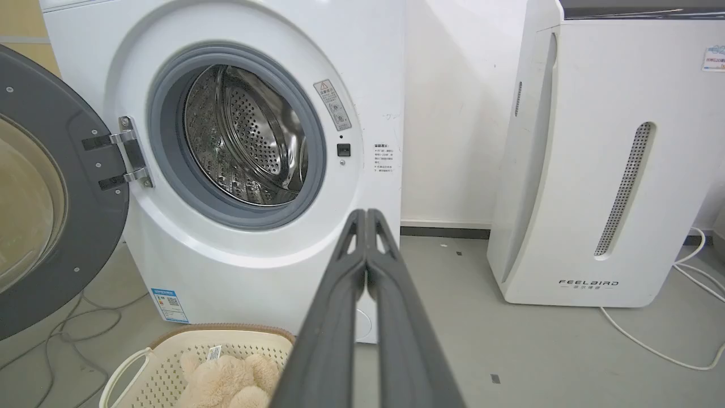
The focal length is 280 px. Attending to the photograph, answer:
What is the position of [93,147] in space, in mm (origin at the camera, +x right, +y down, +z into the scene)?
(-459, -93, 461)

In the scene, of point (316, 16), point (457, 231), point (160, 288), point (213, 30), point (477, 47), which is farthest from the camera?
point (457, 231)

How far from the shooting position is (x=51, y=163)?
0.42 m

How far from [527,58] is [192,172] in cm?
77.3

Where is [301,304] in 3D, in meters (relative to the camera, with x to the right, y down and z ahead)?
(-0.132, 0.229, 0.613)

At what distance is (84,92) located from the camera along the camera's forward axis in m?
0.47

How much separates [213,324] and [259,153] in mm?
531

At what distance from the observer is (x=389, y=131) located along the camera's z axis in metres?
0.43

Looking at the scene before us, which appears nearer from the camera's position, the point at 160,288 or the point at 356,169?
the point at 356,169

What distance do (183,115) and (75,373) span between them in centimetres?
66.9

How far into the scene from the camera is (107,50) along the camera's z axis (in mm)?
440

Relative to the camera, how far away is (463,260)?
954mm

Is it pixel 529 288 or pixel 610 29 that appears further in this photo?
pixel 529 288

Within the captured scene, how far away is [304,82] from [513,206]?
0.58 metres

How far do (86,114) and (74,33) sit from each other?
5.52 inches

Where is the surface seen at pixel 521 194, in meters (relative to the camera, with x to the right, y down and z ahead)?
(0.381, -0.017, 0.653)

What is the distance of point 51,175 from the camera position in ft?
1.38

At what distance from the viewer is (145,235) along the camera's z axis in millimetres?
593

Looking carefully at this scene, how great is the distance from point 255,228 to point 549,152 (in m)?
0.62

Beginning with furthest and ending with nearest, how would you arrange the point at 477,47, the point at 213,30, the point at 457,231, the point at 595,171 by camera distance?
1. the point at 457,231
2. the point at 477,47
3. the point at 595,171
4. the point at 213,30

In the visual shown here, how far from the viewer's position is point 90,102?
481mm

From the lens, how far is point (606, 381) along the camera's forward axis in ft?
1.82

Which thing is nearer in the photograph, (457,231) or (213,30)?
(213,30)
